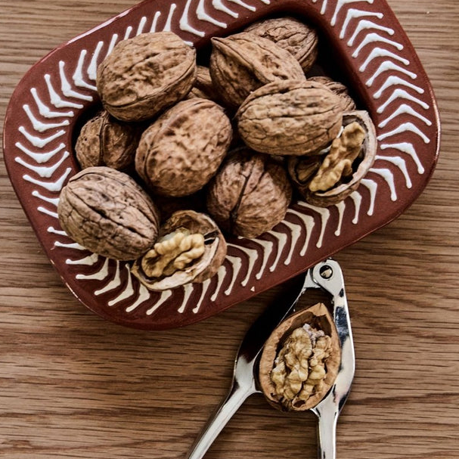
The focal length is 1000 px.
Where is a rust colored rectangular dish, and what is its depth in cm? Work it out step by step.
Pixel: (197, 22)
Edges: (30, 221), (407, 40)
Size in the image = √((407 - 30)² + (221 - 40)²) = 418 px
Real size ≈ 16.6 cm
Depth = focal length · real size / size in the image = 1000 · 16.6 / 418 = 39.7 cm
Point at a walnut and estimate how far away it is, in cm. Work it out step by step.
Pixel: (109, 213)
Edges: (65, 184), (153, 243)
Size in the image = √((153 - 65)² + (243 - 184)²) = 106 px
Real size ≈ 4.0 cm
Depth = focal length · real size / size in the image = 1000 · 4.0 / 106 = 37.7 cm
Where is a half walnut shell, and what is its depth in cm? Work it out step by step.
Pixel: (300, 359)
Edges: (279, 407), (324, 305)
Size in the image = √((324 - 279)² + (407 - 305)²) = 111 px
Real size ≈ 4.6 cm
Depth = focal length · real size / size in the image = 1000 · 4.6 / 111 = 41.4 cm
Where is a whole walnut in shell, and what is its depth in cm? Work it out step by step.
Pixel: (289, 117)
Edges: (237, 123), (342, 111)
Size in the image = √((342 - 237)² + (123 - 111)²) = 106 px
Real size ≈ 3.9 cm
Depth = focal length · real size / size in the image = 1000 · 3.9 / 106 = 36.8 cm
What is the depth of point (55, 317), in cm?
42.4
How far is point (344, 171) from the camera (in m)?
0.379
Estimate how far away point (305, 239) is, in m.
0.391
